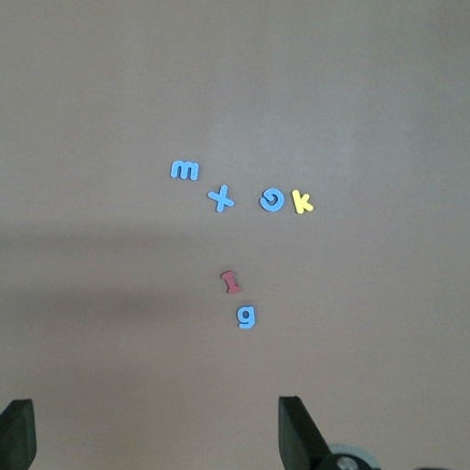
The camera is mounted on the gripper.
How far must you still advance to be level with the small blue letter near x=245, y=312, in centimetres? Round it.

I'd say 43 cm.

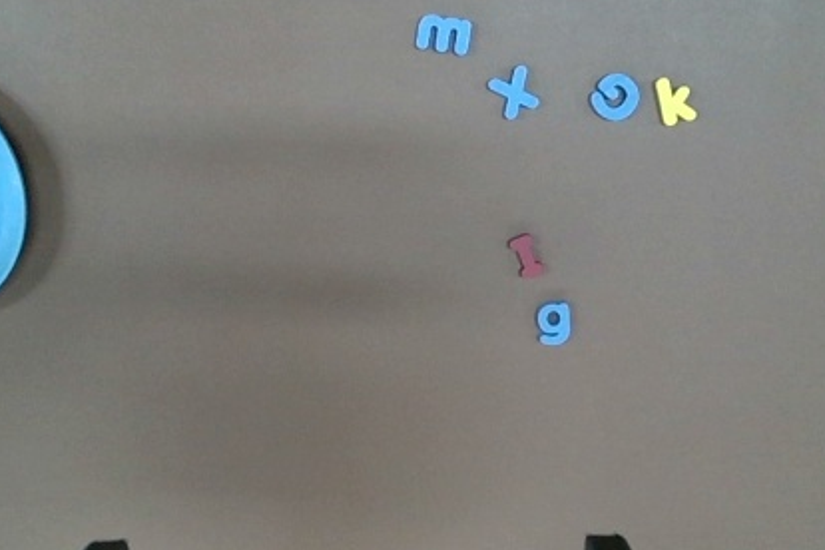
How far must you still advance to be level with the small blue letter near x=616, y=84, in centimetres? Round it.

I'd say 39 cm.

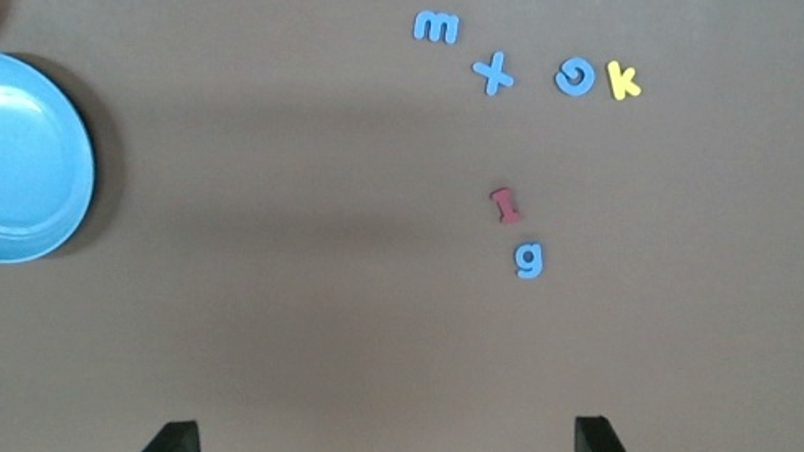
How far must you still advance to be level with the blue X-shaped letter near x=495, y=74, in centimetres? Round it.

I'd say 41 cm.

